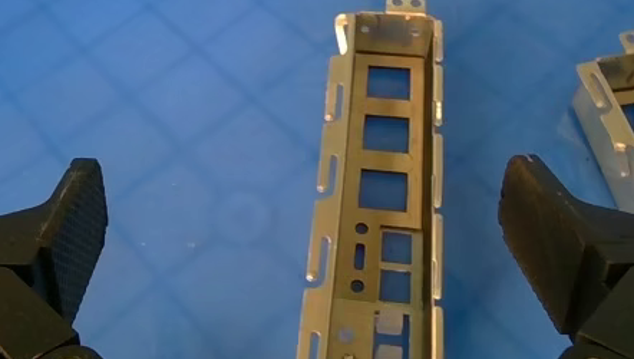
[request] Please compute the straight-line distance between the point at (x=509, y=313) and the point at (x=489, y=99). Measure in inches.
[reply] Roughly 2.9 in
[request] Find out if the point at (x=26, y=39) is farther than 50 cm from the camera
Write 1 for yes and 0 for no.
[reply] 0
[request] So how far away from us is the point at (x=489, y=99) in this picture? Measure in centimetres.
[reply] Roughly 21.9 cm
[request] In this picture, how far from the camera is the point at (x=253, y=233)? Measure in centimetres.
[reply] Roughly 19.5 cm
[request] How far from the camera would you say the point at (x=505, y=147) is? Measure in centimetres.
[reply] Roughly 21.0 cm
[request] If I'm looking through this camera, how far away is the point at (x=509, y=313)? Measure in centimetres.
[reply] Roughly 18.4 cm
